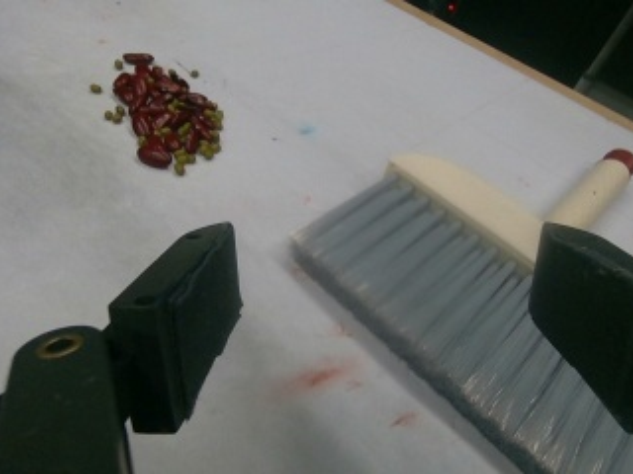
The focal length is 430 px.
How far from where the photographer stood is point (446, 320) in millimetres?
163

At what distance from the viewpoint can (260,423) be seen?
0.13m

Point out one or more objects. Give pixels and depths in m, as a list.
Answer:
- brush (487,267): 0.180 m

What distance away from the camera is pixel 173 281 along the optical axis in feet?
0.24

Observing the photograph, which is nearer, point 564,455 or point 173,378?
point 173,378

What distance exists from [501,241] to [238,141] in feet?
0.46

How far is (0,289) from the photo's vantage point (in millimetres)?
147

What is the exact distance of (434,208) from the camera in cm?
19.9

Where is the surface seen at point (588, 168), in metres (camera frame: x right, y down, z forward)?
(0.195, -0.049, 0.292)

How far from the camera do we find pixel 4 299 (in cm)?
14.4

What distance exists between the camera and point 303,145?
238 millimetres

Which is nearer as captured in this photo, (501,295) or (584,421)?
(584,421)

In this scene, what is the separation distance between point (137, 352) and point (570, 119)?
38.9 centimetres

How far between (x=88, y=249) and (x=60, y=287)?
0.02 m

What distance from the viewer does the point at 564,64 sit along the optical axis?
1.48 m

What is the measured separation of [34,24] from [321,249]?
0.23 metres

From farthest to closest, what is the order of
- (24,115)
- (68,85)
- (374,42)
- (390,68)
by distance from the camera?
(374,42) > (390,68) > (68,85) > (24,115)

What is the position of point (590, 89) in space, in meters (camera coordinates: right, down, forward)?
(0.956, -0.515, 1.417)
